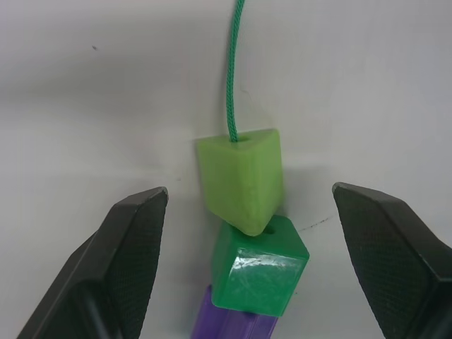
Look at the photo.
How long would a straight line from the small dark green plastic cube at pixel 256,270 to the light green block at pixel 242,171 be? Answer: Roughly 3.7 cm in a straight line.
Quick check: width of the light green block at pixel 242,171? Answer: Somewhere near 3.2 cm.
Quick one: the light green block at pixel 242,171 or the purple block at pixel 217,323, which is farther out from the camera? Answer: That's the purple block.
